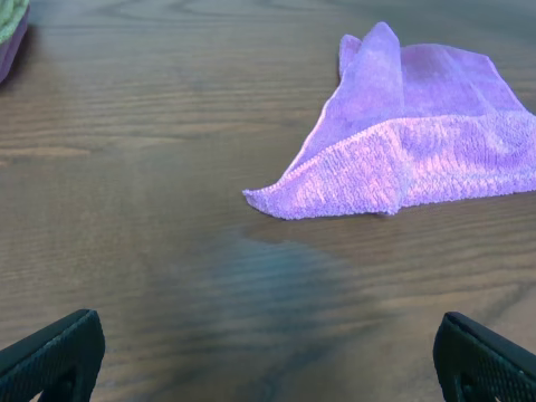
How far should the end effector advance along its axis to be level with the cloth at (426, 137) (centimeters)?
18.1 centimetres.
Side offset from my fingertips to the cloth at (426, 137) (centimeters)?
Right: 11.4 centimetres.
